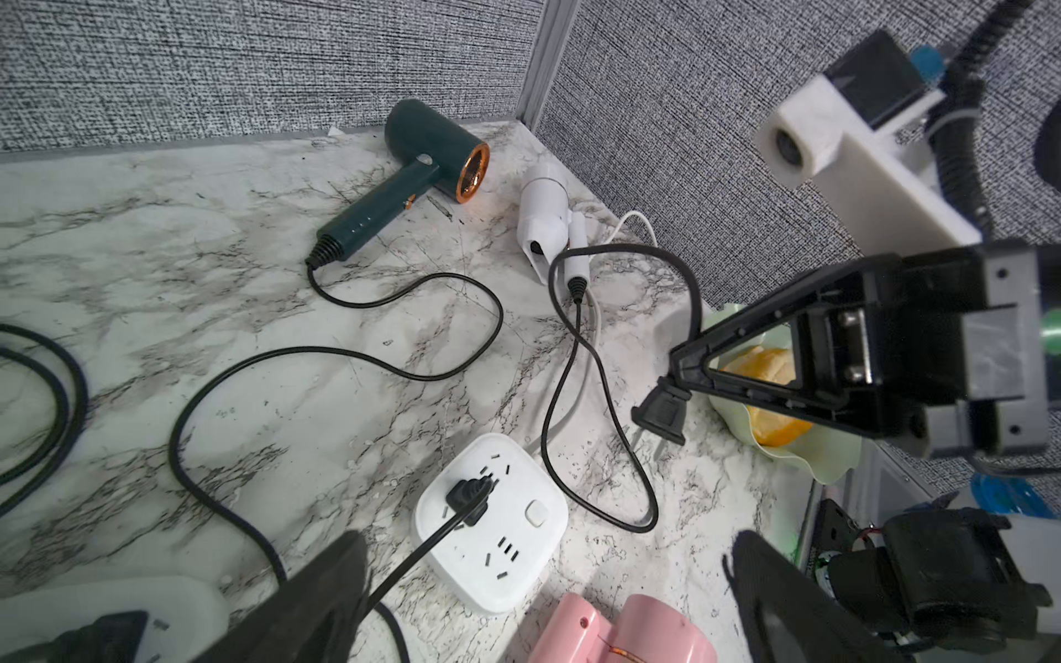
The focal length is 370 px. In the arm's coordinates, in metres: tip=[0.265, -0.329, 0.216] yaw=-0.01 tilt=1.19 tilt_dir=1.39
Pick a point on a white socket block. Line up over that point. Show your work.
White socket block: pixel (460, 566)
Going straight down, the gripper lands at: (418, 617)
Gap right in the picture ≈ 0.017 m
Gap up in the picture ≈ 0.024 m
Picture right, in the arm's axes = (cos(yaw), sin(yaw)) = (cos(-0.01), sin(-0.01)) = (1.000, -0.010)
Picture up, in the arm's axes = (-sin(yaw), cos(yaw)) = (0.010, 1.000)
Move = gap right × picture right + gap up × picture up = 0.017 × (1.000, -0.010) + 0.024 × (0.010, 1.000) = (0.017, 0.024) m
Goal = tip + move = (0.265, -0.329) + (0.017, 0.024) = (0.282, -0.305) m
Length of the move = √(0.017² + 0.024²) = 0.029 m
Lined up to begin with (within 0.02 m)? 0.029 ≥ 0.02, so no
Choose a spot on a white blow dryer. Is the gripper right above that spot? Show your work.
White blow dryer: pixel (545, 230)
Going straight down, the gripper lands at: (418, 617)
Gap right in the picture ≈ 0.062 m
Gap up in the picture ≈ 0.333 m
Picture right, in the arm's axes = (cos(yaw), sin(yaw)) = (cos(-0.01), sin(-0.01)) = (1.000, -0.010)
Picture up, in the arm's axes = (-sin(yaw), cos(yaw)) = (0.010, 1.000)
Move = gap right × picture right + gap up × picture up = 0.062 × (1.000, -0.010) + 0.333 × (0.010, 1.000) = (0.065, 0.332) m
Goal = tip + move = (0.265, -0.329) + (0.065, 0.332) = (0.330, 0.003) m
Length of the move = √(0.065² + 0.332²) = 0.338 m
Lined up (within 0.02 m)? 0.338 ≥ 0.02, so no
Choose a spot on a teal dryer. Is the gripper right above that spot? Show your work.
Teal dryer: pixel (425, 150)
Going straight down, the gripper lands at: (418, 617)
Gap right in the picture ≈ -0.085 m
Gap up in the picture ≈ 0.405 m
Picture right, in the arm's axes = (cos(yaw), sin(yaw)) = (cos(-0.01), sin(-0.01)) = (1.000, -0.010)
Picture up, in the arm's axes = (-sin(yaw), cos(yaw)) = (0.010, 1.000)
Move = gap right × picture right + gap up × picture up = -0.085 × (1.000, -0.010) + 0.405 × (0.010, 1.000) = (-0.081, 0.406) m
Goal = tip + move = (0.265, -0.329) + (-0.081, 0.406) = (0.184, 0.077) m
Length of the move = √((-0.081)² + 0.406²) = 0.414 m
Lined up (within 0.02 m)? 0.414 ≥ 0.02, so no
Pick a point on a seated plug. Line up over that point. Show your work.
Seated plug: pixel (467, 493)
Going straight down, the gripper lands at: (418, 617)
Gap right in the picture ≈ 0.011 m
Gap up in the picture ≈ 0.058 m
Picture right, in the arm's axes = (cos(yaw), sin(yaw)) = (cos(-0.01), sin(-0.01)) = (1.000, -0.010)
Picture up, in the arm's axes = (-sin(yaw), cos(yaw)) = (0.010, 1.000)
Move = gap right × picture right + gap up × picture up = 0.011 × (1.000, -0.010) + 0.058 × (0.010, 1.000) = (0.012, 0.058) m
Goal = tip + move = (0.265, -0.329) + (0.012, 0.058) = (0.277, -0.271) m
Length of the move = √(0.012² + 0.058²) = 0.059 m
Lined up to begin with (within 0.02 m)? 0.059 ≥ 0.02, so no
